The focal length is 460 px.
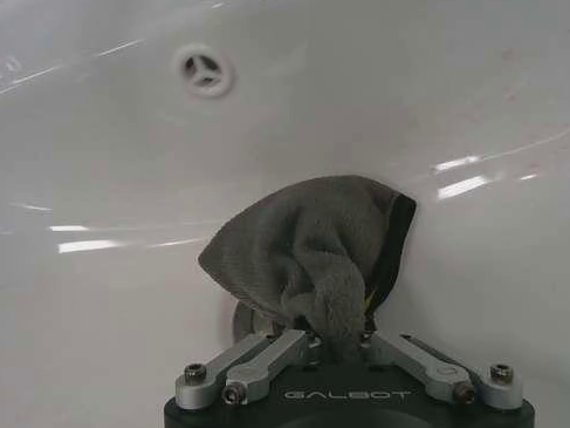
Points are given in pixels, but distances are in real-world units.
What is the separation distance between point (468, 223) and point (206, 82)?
0.479 ft

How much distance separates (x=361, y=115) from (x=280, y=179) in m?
0.06

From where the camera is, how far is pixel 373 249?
0.22 m

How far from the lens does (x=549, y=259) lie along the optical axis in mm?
196

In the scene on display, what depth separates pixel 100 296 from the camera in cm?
30.0

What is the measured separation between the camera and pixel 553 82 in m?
0.19

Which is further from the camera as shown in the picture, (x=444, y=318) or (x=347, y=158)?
(x=347, y=158)

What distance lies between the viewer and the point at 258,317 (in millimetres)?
253

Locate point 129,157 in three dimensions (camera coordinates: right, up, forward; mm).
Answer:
(-91, 33, 273)

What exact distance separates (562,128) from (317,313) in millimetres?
135

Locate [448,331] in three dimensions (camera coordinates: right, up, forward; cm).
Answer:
(7.8, -5.6, 21.3)

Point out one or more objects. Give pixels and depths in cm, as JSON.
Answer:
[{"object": "towel", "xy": [306, 249], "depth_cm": 20.8}]

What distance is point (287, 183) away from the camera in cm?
26.1

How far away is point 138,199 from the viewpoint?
0.29 metres

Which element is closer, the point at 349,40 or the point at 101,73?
the point at 349,40

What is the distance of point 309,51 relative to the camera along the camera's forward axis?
20.9 centimetres

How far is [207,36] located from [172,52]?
20 mm

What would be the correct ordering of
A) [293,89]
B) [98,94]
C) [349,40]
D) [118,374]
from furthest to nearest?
[118,374]
[98,94]
[293,89]
[349,40]
